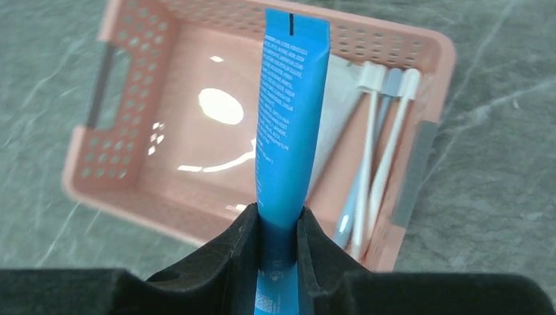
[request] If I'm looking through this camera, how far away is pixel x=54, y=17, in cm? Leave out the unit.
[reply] 43.6
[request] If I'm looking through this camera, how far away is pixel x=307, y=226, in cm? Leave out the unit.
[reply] 11.3
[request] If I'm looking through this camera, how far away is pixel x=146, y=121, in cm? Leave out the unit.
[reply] 38.5
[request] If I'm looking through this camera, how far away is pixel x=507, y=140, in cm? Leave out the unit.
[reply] 30.5
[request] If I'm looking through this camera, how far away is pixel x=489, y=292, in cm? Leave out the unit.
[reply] 3.1
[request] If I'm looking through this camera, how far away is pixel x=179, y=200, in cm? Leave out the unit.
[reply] 37.7
